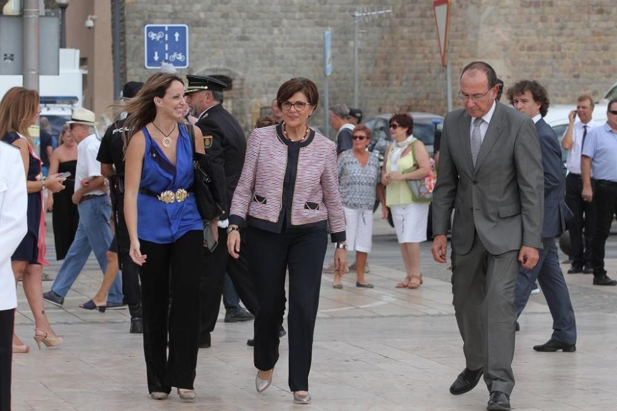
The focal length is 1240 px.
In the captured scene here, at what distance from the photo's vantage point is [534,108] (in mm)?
8180

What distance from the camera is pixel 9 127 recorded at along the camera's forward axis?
795 centimetres

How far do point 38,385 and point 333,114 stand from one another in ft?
26.5

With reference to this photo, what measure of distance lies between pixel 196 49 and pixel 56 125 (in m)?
18.1

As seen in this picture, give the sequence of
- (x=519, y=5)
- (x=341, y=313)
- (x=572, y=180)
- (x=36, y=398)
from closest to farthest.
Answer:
1. (x=36, y=398)
2. (x=341, y=313)
3. (x=572, y=180)
4. (x=519, y=5)

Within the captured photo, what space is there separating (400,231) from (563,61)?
3022 cm

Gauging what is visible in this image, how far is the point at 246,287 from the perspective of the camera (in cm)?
848

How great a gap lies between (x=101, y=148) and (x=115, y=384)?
6.17ft

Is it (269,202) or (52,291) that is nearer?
(269,202)

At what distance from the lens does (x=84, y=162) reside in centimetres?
999

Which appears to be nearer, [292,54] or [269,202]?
[269,202]

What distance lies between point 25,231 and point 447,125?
106 inches

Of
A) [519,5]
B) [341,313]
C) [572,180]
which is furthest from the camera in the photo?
[519,5]

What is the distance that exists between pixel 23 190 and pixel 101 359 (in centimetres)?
317

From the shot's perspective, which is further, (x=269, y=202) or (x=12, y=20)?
(x=12, y=20)

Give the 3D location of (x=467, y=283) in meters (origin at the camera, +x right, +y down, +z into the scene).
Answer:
(0.84, 0.41, 6.58)

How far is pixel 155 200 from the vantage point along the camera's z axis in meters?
6.42

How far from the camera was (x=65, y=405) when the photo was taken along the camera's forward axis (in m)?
6.19

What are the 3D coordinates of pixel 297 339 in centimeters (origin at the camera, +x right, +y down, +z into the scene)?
(-6, 69, 643)

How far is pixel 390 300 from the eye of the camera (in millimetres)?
10852

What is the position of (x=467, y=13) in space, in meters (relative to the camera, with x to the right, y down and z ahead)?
(5.19, -6.27, 40.53)

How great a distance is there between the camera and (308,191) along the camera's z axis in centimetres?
650

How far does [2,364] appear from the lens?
4.73 metres
